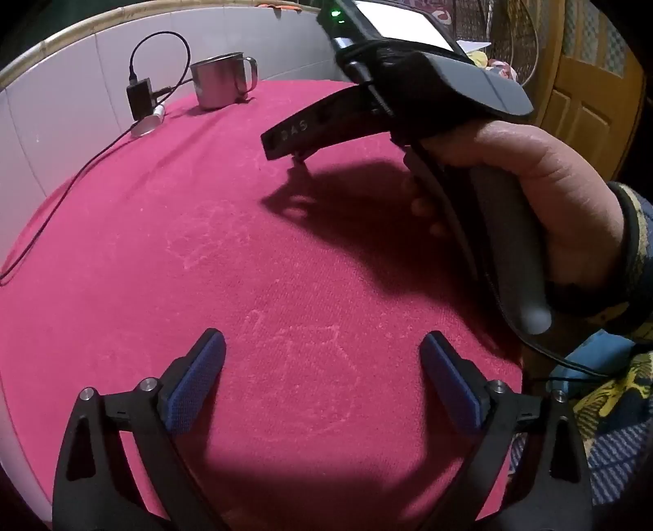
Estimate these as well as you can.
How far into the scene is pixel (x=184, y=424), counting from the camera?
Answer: Roughly 2.4 inches from the viewpoint.
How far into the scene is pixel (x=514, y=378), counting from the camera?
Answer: Roughly 3.9 inches from the viewpoint.
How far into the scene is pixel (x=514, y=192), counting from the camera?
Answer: Roughly 3.3 inches from the viewpoint.
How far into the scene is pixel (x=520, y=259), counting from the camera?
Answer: Roughly 3.4 inches from the viewpoint.
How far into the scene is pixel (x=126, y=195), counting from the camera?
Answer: Roughly 7.5 inches from the viewpoint.
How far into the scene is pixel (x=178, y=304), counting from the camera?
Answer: Roughly 4.9 inches from the viewpoint.
